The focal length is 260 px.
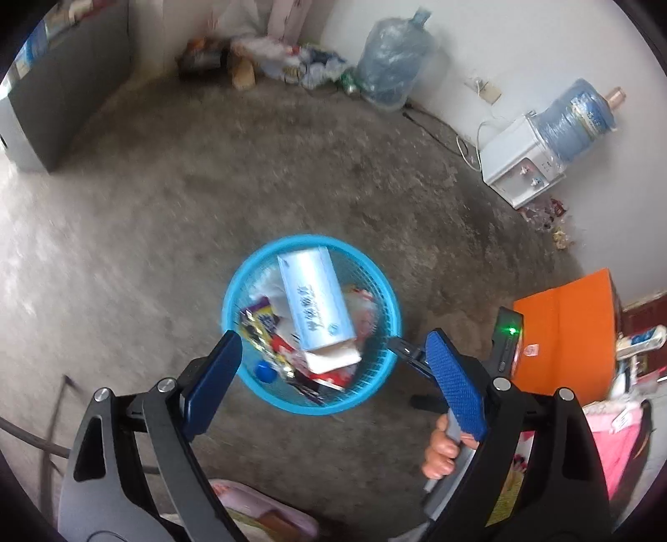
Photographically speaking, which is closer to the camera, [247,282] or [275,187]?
[247,282]

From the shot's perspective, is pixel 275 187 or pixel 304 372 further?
pixel 275 187

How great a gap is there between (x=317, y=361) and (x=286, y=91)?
0.904 metres

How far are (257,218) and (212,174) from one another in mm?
181

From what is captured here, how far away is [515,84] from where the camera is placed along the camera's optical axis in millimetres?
720

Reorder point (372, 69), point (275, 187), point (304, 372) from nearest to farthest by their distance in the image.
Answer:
point (304, 372) → point (275, 187) → point (372, 69)

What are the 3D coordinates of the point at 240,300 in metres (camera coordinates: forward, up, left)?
(0.325, -0.045, 0.127)

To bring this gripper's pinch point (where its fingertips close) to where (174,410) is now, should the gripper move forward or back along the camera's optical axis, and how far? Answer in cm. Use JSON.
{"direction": "back", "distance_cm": 6.0}

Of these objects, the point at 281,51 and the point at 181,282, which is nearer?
the point at 181,282

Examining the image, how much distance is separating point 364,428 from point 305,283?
41.1 centimetres

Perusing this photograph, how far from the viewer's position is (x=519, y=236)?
0.983 metres

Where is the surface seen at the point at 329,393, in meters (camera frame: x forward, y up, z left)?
(0.329, -0.178, 0.009)

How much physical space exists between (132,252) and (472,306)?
3.120ft

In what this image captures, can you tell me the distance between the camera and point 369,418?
51.9 cm

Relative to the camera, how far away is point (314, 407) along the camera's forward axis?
300 mm

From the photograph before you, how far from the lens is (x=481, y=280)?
778 mm

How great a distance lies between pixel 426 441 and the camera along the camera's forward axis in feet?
1.768

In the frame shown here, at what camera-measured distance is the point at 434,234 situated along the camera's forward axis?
758mm

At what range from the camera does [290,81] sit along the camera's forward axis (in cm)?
78.2

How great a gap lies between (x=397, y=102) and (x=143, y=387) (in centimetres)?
127.9

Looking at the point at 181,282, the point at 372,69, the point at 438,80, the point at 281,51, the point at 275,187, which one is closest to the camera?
the point at 181,282

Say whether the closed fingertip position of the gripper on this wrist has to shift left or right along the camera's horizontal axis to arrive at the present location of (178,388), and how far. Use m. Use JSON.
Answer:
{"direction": "left", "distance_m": 0.061}

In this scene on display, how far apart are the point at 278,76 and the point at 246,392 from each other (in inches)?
40.81

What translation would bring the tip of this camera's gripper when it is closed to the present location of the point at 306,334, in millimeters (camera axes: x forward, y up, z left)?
(174, -49, 36)

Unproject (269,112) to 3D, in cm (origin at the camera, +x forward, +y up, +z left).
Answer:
(70.7, 50.2, 21.5)

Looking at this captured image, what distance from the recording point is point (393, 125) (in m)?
0.894

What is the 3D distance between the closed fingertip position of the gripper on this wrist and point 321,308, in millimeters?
192
